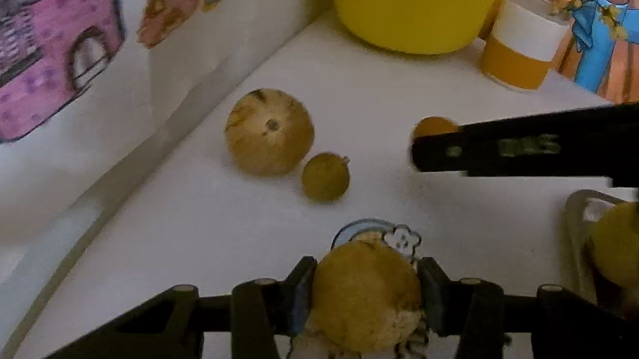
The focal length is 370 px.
<question>With the gripper opened to 50 millimeters, will the small brown fruit near <326, 175> fit between the fingers?</question>
<answer>yes</answer>
<question>The tan round melon near <268, 128>: how wide?</question>
<answer>49 millimeters</answer>
<question>What's the depth to the small brown fruit near <326, 175>?</question>
<answer>199 millimeters</answer>
<question>How long would a straight line from the yellow bowl near <390, 11> to the small brown fruit near <326, 175> be?</question>
<answer>200 millimeters</answer>
